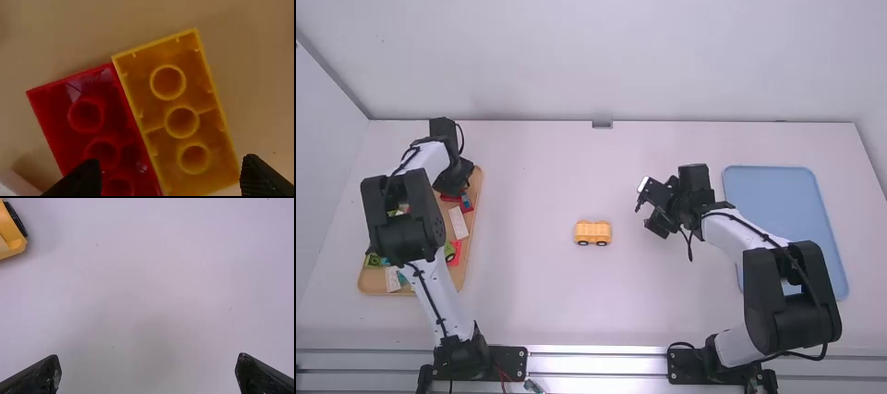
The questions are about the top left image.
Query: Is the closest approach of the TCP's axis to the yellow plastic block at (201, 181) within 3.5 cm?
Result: Yep
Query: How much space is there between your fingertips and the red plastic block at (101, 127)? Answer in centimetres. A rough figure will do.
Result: Around 3 cm
